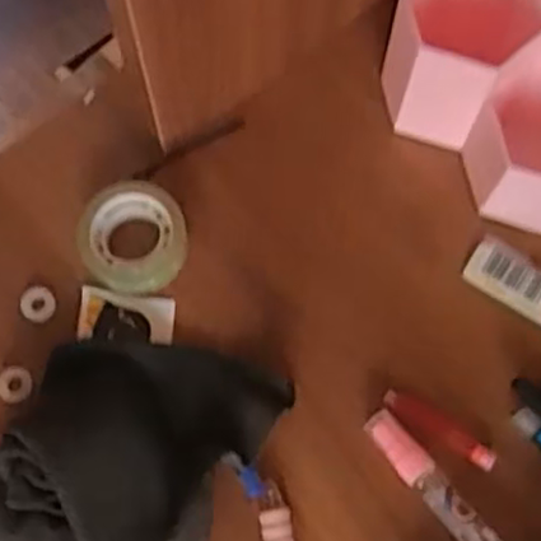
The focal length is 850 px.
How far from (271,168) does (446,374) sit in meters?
0.12

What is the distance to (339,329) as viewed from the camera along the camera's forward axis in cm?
37.9

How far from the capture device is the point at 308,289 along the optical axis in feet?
1.27

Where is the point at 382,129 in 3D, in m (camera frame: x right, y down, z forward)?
(0.054, -0.069, 0.406)

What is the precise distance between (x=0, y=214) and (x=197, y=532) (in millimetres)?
167

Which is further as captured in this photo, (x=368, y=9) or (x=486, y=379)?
(x=368, y=9)

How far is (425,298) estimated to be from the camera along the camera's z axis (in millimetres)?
384

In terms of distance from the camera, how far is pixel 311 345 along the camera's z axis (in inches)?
14.84

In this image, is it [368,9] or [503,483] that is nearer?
[503,483]

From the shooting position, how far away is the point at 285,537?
0.34m

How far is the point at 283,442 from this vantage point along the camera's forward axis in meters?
0.37

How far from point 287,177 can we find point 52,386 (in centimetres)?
14.2

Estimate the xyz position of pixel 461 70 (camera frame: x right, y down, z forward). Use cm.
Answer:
(7.9, -8.2, 34.3)

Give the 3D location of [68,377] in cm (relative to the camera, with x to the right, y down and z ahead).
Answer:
(-8.2, 4.3, 35.1)

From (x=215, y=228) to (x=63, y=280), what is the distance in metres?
0.07

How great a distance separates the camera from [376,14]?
417 mm

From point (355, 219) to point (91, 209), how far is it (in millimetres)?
121

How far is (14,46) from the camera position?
77.3cm

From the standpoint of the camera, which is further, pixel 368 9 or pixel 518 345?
pixel 368 9

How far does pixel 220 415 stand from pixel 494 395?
0.12 meters

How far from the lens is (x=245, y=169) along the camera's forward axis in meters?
0.40
